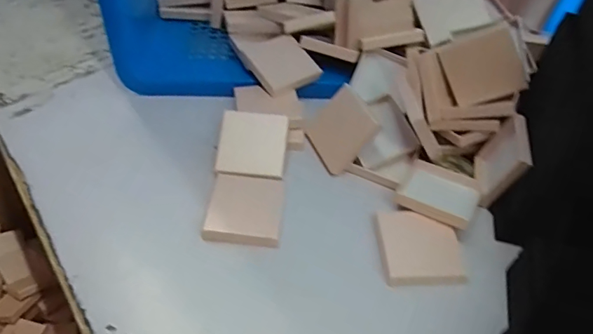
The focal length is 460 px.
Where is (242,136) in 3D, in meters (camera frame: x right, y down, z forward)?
(-0.059, -0.033, 0.508)

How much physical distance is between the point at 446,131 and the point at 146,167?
0.364 metres

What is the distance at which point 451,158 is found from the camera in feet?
1.792

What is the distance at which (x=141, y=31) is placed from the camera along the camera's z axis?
0.585 metres

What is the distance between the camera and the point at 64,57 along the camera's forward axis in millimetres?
643

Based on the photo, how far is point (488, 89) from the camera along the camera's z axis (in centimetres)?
51.0

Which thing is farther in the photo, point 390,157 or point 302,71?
point 302,71

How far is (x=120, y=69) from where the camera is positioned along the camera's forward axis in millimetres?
575

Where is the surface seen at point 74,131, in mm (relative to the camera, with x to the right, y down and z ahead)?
(-275, -44, 576)

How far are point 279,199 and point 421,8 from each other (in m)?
0.316

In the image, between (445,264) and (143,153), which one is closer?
(445,264)

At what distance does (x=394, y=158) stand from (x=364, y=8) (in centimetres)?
23.5

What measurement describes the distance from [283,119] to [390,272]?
0.657 ft

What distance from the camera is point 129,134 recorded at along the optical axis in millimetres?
593

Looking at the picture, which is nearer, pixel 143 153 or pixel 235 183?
pixel 235 183

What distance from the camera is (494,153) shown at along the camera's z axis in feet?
1.678

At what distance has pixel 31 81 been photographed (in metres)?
0.603

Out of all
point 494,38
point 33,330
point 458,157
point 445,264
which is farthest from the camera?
point 33,330

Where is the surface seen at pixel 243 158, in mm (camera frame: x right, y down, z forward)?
(-57, -9, 503)

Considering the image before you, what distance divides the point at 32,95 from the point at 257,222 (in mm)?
350

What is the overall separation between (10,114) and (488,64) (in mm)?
556

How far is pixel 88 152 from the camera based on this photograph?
0.578m

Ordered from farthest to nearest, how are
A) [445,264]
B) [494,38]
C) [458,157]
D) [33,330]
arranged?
[33,330] > [458,157] > [494,38] > [445,264]
